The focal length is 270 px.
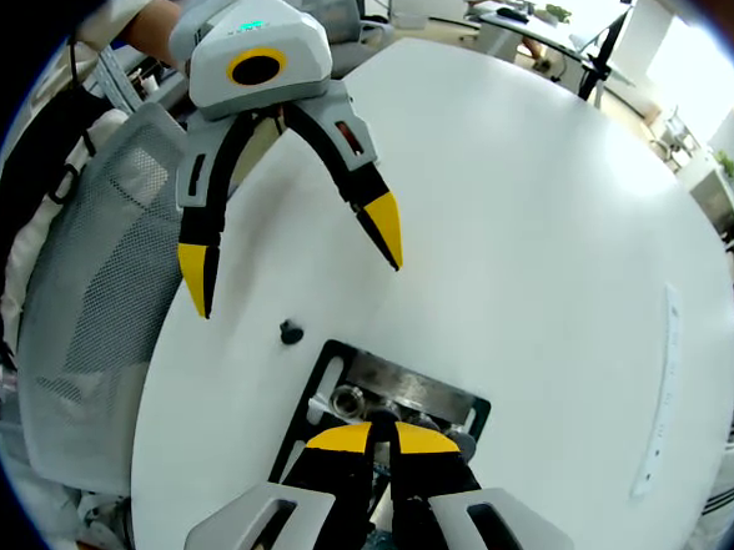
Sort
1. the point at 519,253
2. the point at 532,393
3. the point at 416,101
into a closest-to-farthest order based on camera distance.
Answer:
the point at 532,393
the point at 519,253
the point at 416,101

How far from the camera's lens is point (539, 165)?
10.46 inches

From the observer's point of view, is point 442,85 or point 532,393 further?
point 442,85

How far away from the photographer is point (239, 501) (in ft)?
0.132

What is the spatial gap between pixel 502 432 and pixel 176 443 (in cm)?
30.6

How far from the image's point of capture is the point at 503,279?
214 millimetres

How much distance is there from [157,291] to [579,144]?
639 millimetres

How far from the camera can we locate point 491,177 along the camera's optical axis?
0.257 metres

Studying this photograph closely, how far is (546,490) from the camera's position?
0.451 ft

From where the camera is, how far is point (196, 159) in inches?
4.83

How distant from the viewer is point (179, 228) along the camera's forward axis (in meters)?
0.255

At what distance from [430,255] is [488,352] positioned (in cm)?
9.7

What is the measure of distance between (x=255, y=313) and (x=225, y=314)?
0.032m

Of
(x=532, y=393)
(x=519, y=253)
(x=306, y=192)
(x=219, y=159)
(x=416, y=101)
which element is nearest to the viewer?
(x=219, y=159)

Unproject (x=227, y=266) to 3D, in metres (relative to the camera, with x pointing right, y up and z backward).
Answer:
(-0.135, 0.011, -0.233)

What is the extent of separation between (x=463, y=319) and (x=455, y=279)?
3.5 cm

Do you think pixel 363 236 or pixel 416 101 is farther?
pixel 416 101

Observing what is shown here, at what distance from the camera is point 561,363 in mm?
182

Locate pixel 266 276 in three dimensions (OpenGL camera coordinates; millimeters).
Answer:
(-90, 0, -227)

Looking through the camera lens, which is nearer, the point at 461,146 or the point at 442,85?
the point at 461,146

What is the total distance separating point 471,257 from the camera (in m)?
0.223

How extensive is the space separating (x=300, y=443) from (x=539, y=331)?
22.3 cm

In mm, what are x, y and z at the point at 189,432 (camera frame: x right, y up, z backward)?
(-173, -145, -177)
